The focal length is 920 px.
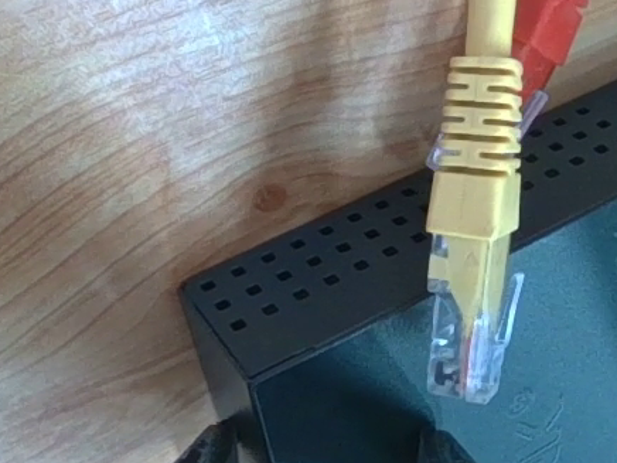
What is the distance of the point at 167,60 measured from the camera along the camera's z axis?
118 millimetres

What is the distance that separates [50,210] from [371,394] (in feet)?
0.17

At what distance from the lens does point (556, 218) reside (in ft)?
0.45

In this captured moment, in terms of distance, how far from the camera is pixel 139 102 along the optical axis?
0.12 metres

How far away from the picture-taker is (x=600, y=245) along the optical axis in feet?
0.47

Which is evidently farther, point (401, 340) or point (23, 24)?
point (401, 340)

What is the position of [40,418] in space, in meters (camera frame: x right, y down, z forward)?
(-0.040, 0.028, 0.136)

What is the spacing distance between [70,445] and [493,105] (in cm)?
8.1

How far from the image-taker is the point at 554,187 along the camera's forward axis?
143mm

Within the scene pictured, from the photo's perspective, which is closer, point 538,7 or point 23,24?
point 23,24

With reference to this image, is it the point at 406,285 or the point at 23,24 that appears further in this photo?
the point at 406,285

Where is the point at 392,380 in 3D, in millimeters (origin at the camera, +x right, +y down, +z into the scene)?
(13, 22, 136)

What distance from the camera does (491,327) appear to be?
132mm

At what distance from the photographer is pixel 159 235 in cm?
13.1

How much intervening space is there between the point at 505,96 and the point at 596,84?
46mm

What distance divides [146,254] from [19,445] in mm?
36

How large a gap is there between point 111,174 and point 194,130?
0.01 metres

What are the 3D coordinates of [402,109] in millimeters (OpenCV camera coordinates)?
(14, -18, 142)

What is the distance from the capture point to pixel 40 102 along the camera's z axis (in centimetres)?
11.2

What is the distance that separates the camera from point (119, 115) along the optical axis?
0.12 meters
